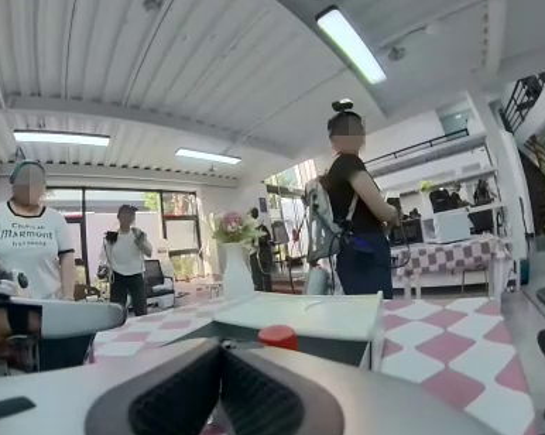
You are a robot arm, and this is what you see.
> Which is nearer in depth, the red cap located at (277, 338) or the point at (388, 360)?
the red cap located at (277, 338)
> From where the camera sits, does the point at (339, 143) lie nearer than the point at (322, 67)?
yes
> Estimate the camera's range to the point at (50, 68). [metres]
1.14 metres
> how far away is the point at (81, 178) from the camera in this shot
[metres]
3.16 metres
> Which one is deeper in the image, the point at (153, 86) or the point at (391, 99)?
the point at (391, 99)
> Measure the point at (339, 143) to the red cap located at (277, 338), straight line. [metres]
1.05 metres
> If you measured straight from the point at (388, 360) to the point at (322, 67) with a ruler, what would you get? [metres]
2.92 metres
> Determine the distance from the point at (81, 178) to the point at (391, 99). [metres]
5.77 metres
